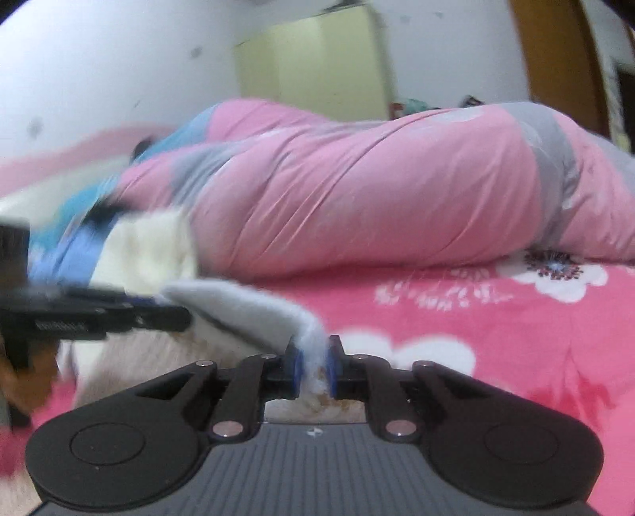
Depth to pixel [380, 342], please. Tell me briefly. Somewhere near 344mm.
Quick sanity check: pixel [375, 366] more than 59mm out from the camera? True or false? true
Pick the nearer of pixel [206, 136] and pixel [279, 88]. Answer in a sentence. Pixel [206, 136] is closest.
Does pixel [424, 285] fall at a range of less than 900mm from the camera? True or false? true
